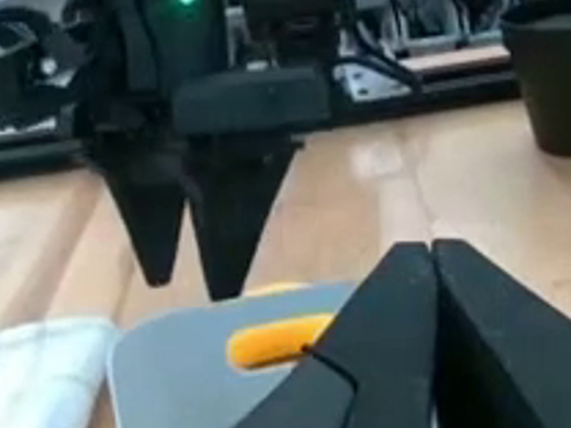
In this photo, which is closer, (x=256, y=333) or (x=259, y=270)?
(x=256, y=333)

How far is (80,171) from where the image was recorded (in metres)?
0.764

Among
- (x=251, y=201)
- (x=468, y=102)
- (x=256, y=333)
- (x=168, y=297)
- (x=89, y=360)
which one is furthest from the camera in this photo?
(x=468, y=102)

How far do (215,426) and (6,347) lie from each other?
167 mm

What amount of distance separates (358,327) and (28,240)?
23.66 inches

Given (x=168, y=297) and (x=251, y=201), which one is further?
(x=168, y=297)

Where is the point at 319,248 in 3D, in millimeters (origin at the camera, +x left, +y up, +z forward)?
(-22, -20, 557)

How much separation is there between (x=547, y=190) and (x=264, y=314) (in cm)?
30.0

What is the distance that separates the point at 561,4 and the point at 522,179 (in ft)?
0.477

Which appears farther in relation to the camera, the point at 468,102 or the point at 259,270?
the point at 468,102

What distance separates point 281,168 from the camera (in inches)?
14.81

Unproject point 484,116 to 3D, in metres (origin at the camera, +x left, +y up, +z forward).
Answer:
(-0.168, 0.082, 0.733)

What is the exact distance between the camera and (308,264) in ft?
1.770

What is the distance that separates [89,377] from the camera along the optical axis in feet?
1.425

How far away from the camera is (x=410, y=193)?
614mm

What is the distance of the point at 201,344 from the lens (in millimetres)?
347

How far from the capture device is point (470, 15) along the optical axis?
8.203 ft

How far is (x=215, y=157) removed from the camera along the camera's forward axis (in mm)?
363

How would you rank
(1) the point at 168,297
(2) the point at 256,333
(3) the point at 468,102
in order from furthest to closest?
(3) the point at 468,102
(1) the point at 168,297
(2) the point at 256,333

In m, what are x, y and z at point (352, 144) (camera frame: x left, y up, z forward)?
(-0.056, 0.058, 0.723)

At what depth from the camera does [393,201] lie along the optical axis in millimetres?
605

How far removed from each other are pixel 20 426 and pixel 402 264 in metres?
0.340

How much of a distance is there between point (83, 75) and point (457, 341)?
1.027ft
